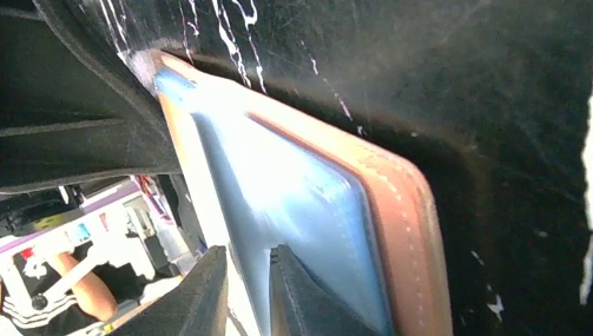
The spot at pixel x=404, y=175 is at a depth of 72 mm.
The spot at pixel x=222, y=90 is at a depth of 128 mm.
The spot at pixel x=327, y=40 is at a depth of 80 mm.
